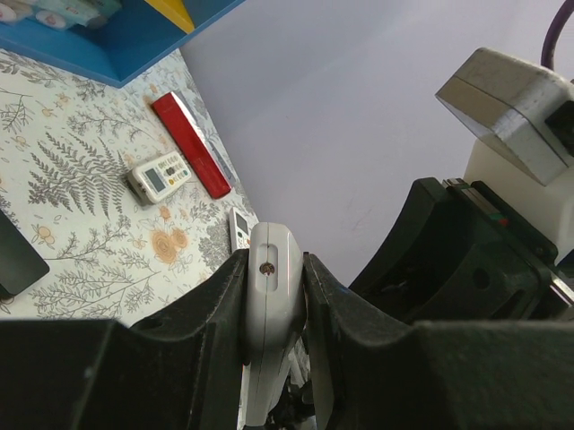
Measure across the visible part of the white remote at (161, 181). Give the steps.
Actual size: about 5.1 cm
Edge pixels: (151, 160), (169, 195)
Size in pixels = sqrt((169 - 151)^2 + (195 - 160)^2) = 39 px
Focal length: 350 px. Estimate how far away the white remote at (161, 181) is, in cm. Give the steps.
Distance = focal length * actual size / size in pixels = 350 * 5.1 / 39 = 45.8 cm
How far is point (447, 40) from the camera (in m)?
0.707
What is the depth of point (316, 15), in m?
0.776
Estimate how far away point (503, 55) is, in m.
0.117
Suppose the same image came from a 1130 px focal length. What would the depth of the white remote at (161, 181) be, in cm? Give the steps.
Distance = focal length * actual size / size in pixels = 1130 * 5.1 / 39 = 147.8 cm
